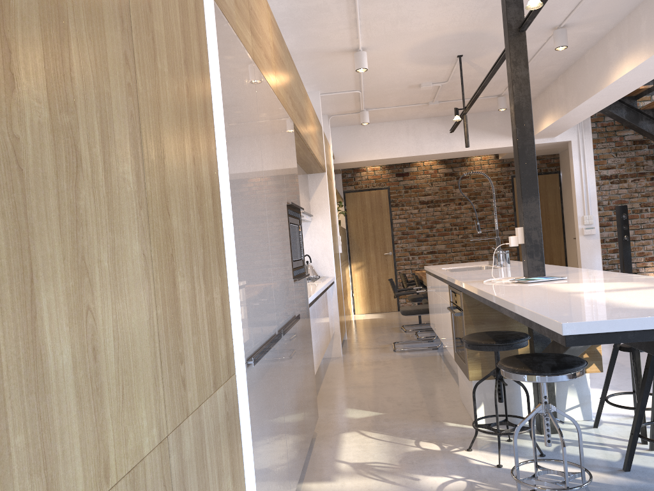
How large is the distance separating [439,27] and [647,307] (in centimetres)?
343

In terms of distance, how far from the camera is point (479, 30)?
469 cm

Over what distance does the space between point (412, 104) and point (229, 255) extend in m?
5.79

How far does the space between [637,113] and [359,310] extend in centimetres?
505

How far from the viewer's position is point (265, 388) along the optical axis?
207 centimetres

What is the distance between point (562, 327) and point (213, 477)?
103 cm

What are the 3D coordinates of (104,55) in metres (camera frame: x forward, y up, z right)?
(0.98, 0.34, -0.39)

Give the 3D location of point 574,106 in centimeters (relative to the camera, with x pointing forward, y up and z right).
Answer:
(596, 155, 260)

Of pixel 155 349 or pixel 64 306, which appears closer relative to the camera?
pixel 64 306

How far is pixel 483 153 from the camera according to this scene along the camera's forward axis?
8194 millimetres

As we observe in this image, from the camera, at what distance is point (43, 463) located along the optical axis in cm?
71

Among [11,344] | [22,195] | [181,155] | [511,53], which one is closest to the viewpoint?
[11,344]

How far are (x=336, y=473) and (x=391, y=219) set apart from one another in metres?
7.02

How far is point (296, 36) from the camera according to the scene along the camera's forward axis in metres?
4.49

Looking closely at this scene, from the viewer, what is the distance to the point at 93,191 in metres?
0.90

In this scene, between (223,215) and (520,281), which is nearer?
(223,215)

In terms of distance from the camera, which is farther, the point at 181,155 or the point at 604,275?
the point at 604,275

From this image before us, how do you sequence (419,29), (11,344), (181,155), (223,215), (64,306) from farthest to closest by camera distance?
(419,29)
(223,215)
(181,155)
(64,306)
(11,344)

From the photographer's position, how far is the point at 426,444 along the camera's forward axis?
3.27 metres

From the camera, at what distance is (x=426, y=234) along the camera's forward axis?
31.6 feet

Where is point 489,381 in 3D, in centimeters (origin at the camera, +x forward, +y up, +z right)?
(349, -78, 100)

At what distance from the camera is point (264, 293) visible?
2206 mm

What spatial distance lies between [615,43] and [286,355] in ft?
13.8
